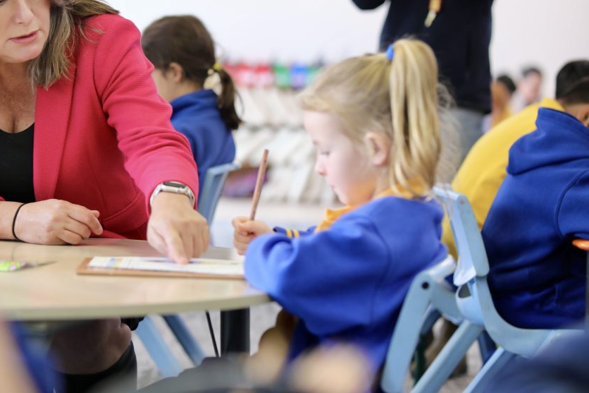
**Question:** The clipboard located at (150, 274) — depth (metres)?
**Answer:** 2.24

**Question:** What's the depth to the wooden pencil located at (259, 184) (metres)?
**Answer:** 2.55

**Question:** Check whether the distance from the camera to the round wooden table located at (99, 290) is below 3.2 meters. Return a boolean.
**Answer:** true

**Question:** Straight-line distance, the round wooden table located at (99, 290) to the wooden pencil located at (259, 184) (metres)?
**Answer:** 0.53

